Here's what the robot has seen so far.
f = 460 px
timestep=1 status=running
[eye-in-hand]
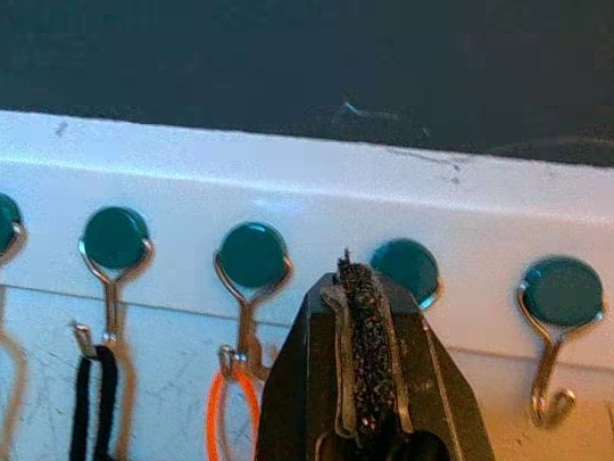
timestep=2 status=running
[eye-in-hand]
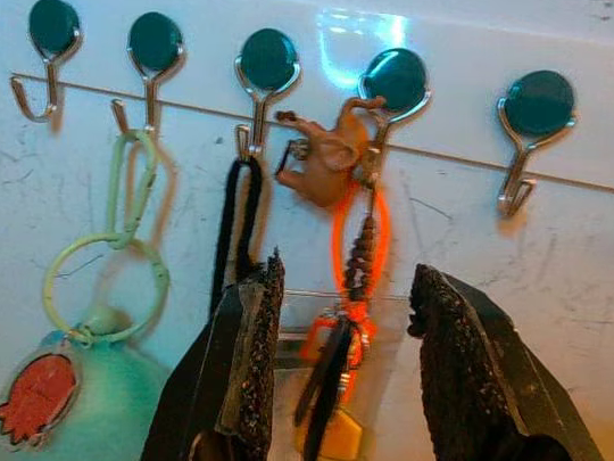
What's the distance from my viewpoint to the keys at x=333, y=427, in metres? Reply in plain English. Estimated at 0.143 metres.
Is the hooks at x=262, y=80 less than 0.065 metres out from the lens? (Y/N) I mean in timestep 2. N.
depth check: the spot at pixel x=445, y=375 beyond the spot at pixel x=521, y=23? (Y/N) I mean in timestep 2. N.
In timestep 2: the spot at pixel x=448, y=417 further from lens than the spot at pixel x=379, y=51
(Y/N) N.
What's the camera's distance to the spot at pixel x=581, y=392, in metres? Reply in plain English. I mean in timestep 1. About 0.116 metres.
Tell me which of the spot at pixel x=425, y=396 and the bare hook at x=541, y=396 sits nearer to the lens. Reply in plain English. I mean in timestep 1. The spot at pixel x=425, y=396 is nearer the lens.
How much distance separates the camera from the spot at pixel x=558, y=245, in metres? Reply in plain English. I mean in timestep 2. It's 0.132 metres away.
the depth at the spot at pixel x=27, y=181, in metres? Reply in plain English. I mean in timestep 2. I'd estimate 0.176 metres.
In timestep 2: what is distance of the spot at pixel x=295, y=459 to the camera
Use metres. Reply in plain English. The camera is 0.159 metres from the spot at pixel x=295, y=459.
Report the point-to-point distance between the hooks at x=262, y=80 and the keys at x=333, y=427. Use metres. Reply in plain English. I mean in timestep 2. The distance is about 0.110 metres.
